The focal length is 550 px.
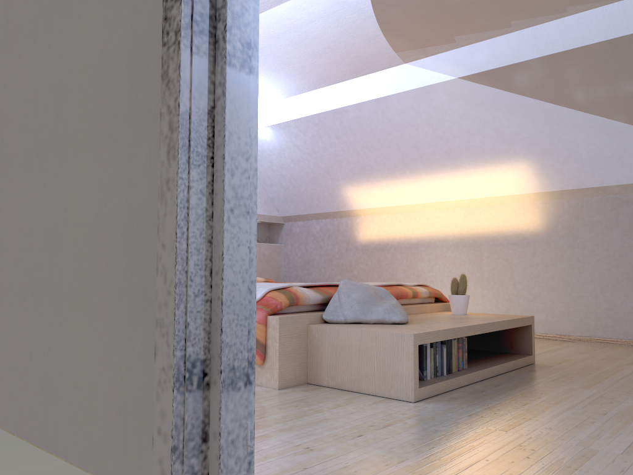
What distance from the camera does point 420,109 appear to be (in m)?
4.96

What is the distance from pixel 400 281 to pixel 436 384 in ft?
10.9

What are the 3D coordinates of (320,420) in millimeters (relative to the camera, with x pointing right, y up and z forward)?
(14, -716, 2148)

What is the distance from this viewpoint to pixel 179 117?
1099 mm

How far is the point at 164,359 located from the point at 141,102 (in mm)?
780

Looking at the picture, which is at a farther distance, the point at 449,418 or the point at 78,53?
the point at 449,418

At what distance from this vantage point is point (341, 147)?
575 centimetres

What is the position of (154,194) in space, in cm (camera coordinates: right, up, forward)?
(-43, 11, 146)

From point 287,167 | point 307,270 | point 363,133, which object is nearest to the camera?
point 363,133

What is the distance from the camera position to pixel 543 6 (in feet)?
12.2

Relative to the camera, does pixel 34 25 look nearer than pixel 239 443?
No

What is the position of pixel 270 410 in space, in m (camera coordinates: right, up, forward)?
(-0.20, -0.73, 2.31)

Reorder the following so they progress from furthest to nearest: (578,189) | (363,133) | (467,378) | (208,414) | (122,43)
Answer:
(363,133)
(578,189)
(467,378)
(122,43)
(208,414)

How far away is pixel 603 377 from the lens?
307cm

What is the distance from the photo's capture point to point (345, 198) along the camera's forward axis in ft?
20.5

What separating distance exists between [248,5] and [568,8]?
10.9 feet

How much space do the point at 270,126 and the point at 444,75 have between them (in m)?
2.15

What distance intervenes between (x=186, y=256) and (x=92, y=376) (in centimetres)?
77

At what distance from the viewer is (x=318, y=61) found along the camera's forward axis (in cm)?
469

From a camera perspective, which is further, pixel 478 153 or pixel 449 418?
pixel 478 153

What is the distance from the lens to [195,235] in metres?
1.11

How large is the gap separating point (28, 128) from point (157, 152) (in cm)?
89

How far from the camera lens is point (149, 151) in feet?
4.87
